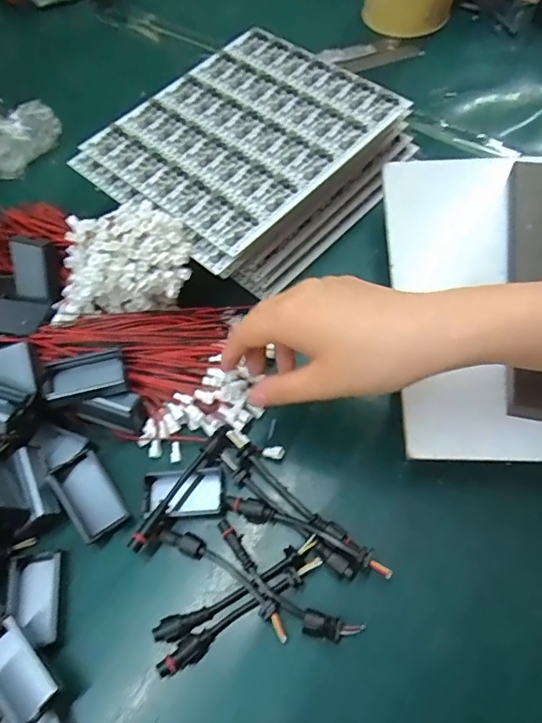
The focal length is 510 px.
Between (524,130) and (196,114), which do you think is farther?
(524,130)

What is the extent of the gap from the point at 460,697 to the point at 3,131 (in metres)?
0.542

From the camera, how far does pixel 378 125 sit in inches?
15.48

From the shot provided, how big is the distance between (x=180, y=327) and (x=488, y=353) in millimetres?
208

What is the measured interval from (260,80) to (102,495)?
35.0cm

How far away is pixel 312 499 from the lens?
0.326 metres

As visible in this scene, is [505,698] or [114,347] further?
[114,347]

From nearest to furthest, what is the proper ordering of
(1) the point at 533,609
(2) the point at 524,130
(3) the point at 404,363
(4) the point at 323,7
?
(3) the point at 404,363 < (1) the point at 533,609 < (2) the point at 524,130 < (4) the point at 323,7

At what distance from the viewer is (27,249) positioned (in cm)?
38.6

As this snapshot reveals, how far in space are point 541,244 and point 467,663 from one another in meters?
0.276

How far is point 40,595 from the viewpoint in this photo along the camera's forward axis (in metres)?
0.311

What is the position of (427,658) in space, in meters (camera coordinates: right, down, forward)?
(0.088, 0.167, 0.286)

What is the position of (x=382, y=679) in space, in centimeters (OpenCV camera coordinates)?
(6.3, 17.8, 28.4)

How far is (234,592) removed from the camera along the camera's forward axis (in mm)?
304

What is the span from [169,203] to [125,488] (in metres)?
0.204

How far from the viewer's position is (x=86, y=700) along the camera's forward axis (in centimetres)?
28.9

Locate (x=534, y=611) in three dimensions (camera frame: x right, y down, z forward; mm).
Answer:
(148, 141, 286)

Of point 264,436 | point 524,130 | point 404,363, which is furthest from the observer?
point 524,130

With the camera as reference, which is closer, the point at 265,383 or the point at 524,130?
the point at 265,383

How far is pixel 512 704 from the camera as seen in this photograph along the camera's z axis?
0.882ft

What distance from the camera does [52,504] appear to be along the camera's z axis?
32.2cm

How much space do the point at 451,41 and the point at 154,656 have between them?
25.23 inches

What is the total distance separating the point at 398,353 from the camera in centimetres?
25.8
